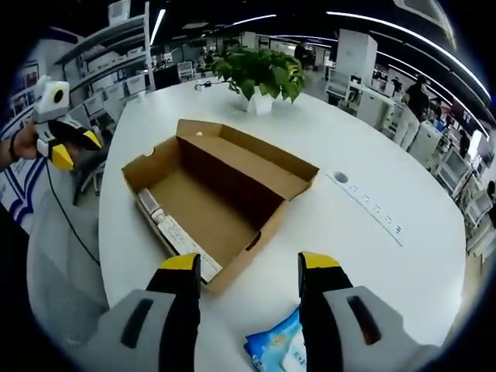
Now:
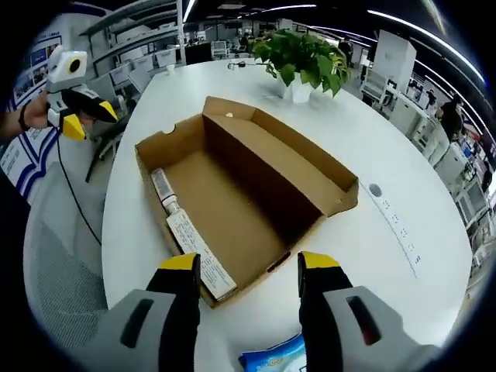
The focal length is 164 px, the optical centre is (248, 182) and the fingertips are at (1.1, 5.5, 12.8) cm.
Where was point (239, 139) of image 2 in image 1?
[210, 153]
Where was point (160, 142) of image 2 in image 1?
[143, 164]
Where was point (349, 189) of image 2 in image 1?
[311, 178]
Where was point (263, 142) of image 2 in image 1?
[231, 153]
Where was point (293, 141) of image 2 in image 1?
[257, 148]
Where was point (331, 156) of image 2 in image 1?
[292, 155]
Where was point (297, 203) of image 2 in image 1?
[264, 196]
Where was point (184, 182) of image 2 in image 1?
[168, 197]
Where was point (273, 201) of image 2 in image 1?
[245, 199]
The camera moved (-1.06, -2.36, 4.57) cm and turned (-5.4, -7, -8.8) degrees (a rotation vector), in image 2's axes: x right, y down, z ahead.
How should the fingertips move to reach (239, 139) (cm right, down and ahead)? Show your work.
Match in image 1: (210, 153)
Lens distortion: small
Without the rotation = (210, 153) rotated by (5.4, 7, 8.8) degrees = (236, 133)
Parallax in y = 133 − 139 = -6 px, too small to triangulate
Depth by eye ≈ 24.6 cm
Right of the camera ≈ -1.5 cm
Down from the camera ≈ -6.6 cm
From the fingertips = (right, down, depth) − fingertips = (-1.5, -6.6, 24.6) − (1.1, 5.5, 12.8) = (-2.6, -12.1, 11.8) cm
Between the fingers? no
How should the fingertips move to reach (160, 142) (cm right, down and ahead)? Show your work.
Match in image 1: (143, 164)
Lens distortion: too large to triangulate
Depth by eye ≈ 27.6 cm
Right of the camera ≈ -16.9 cm
Down from the camera ≈ -7.9 cm
From the fingertips = (right, down, depth) − fingertips = (-16.9, -7.9, 27.6) − (1.1, 5.5, 12.8) = (-18.0, -13.4, 14.8) cm
Between the fingers? no
